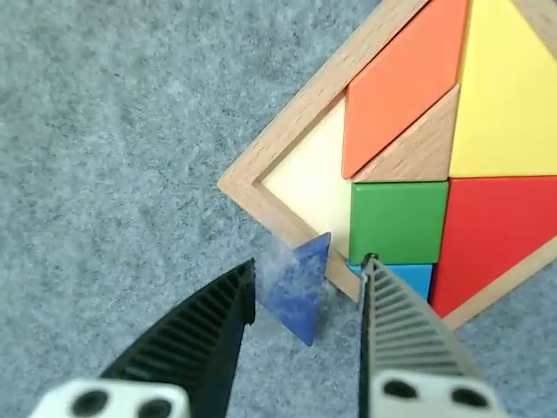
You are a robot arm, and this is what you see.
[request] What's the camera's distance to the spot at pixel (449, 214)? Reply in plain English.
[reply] Roughly 15 centimeters.
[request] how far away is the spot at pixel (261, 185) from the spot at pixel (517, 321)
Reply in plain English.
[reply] It comes to 13 centimeters.
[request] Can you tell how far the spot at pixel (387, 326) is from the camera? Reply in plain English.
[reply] Roughly 9 centimeters from the viewpoint.
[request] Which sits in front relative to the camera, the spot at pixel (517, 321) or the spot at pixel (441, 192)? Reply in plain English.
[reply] That's the spot at pixel (441, 192).
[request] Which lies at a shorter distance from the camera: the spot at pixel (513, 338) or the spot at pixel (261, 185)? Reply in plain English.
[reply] The spot at pixel (261, 185) is in front.
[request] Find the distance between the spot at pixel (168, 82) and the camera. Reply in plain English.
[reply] It's about 14 centimeters away.
